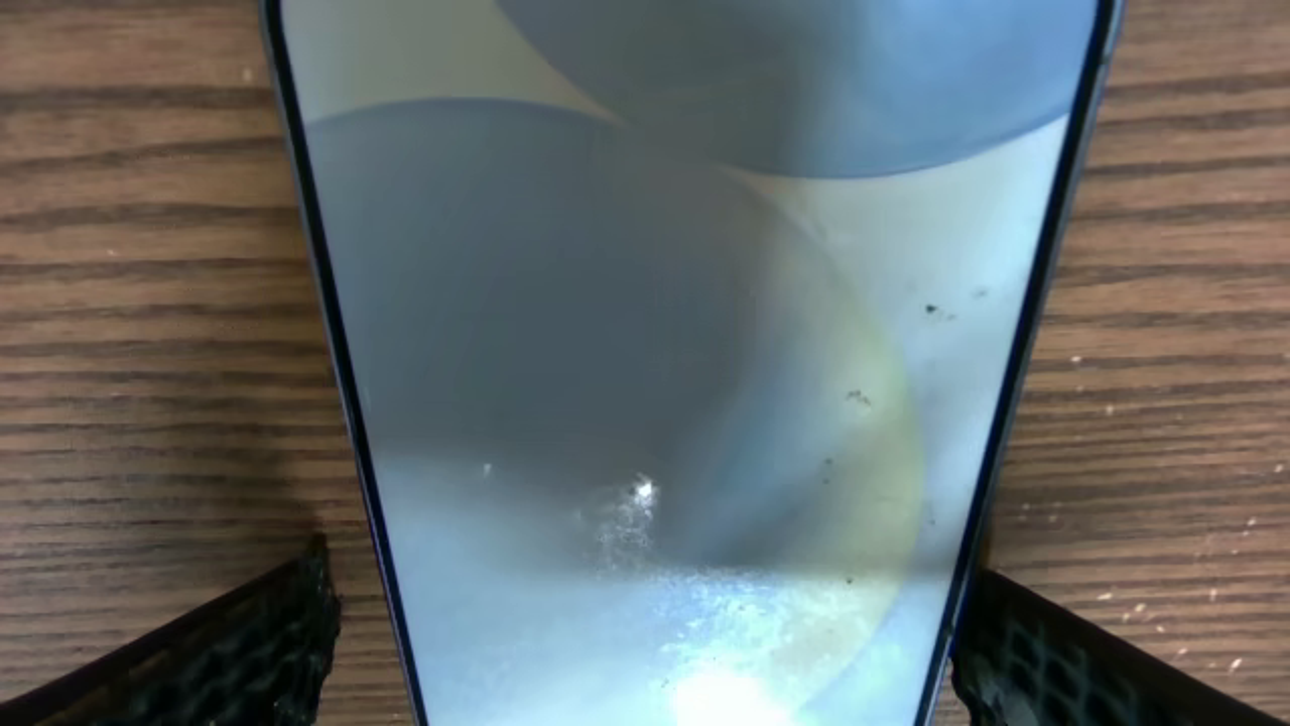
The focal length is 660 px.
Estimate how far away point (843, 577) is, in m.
0.09
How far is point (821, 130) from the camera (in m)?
0.07
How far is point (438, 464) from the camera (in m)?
0.08
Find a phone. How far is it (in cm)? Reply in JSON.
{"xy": [688, 212], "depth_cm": 7.0}
